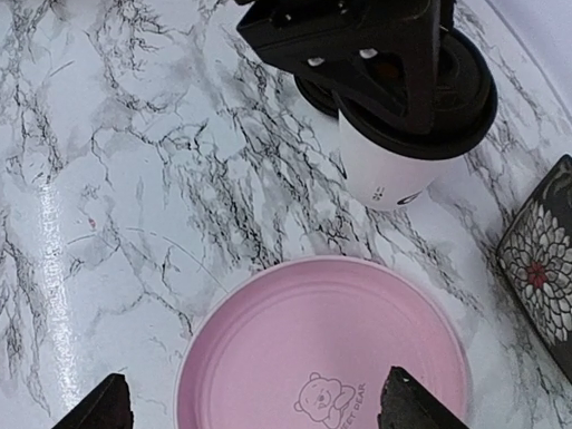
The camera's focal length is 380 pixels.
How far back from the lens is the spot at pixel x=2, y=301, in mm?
233 mm
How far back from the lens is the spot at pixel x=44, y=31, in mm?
334 mm
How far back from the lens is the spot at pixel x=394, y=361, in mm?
259 mm
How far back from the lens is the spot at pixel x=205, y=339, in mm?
233 mm
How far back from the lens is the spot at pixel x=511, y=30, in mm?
456 mm
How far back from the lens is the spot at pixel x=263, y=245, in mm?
284 mm
